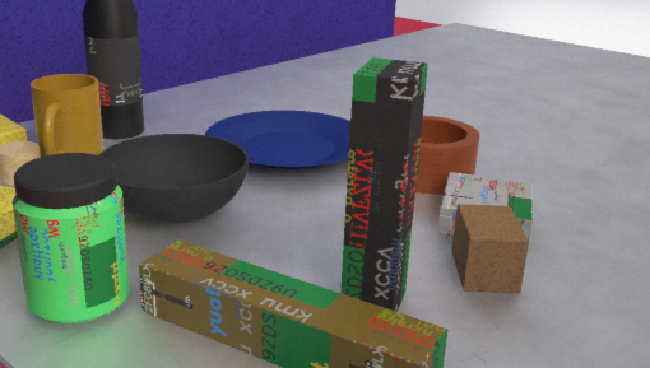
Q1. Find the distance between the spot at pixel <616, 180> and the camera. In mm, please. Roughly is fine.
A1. 790 millimetres.

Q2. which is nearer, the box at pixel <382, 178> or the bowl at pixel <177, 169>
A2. The box.

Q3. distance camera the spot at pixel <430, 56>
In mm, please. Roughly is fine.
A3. 1269 millimetres.

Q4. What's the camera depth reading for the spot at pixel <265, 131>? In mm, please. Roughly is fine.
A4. 872 millimetres.

